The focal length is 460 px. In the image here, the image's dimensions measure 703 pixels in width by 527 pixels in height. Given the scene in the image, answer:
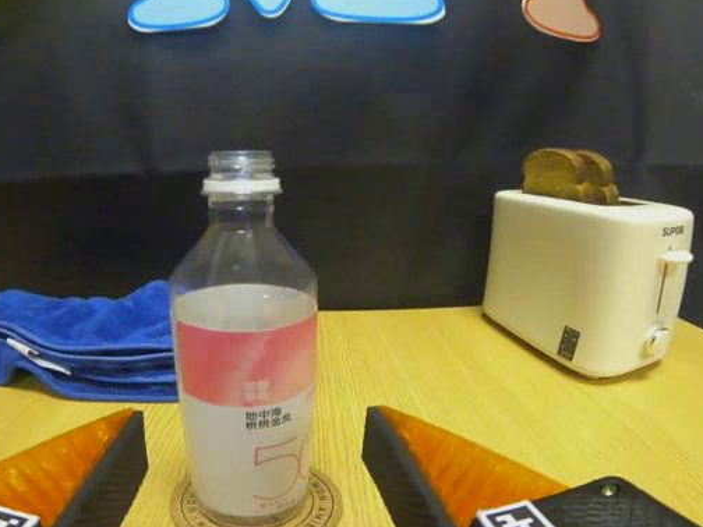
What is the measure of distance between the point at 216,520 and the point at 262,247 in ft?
0.54

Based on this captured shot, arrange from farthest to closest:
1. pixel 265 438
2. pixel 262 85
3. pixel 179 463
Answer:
pixel 262 85
pixel 179 463
pixel 265 438

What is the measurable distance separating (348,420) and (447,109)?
0.42 metres

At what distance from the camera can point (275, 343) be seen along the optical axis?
162 mm

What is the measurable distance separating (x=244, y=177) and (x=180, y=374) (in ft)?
0.31

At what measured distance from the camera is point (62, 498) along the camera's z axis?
78 mm

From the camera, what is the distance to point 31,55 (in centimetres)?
40.6

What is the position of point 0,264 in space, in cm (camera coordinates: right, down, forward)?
(-47.6, 1.2, 48.2)

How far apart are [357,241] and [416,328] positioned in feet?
0.45

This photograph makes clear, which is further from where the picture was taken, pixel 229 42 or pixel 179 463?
pixel 229 42

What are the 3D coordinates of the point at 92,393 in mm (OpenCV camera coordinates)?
(-200, 125, 304)

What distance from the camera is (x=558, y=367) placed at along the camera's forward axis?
403 mm

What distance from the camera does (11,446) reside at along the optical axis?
0.22 meters

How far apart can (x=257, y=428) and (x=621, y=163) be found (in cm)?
65.0

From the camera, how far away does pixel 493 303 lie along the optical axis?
1.720ft

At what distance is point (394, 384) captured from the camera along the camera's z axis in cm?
38.8

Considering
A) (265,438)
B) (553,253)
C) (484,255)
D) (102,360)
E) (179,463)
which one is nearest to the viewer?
(265,438)

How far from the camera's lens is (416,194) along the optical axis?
542mm

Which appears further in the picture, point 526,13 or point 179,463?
point 526,13

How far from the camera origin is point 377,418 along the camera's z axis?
0.14 meters

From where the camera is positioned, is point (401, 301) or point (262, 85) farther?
point (401, 301)

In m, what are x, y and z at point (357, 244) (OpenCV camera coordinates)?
(0.008, -0.026, 0.548)

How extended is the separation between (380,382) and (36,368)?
29.6 cm
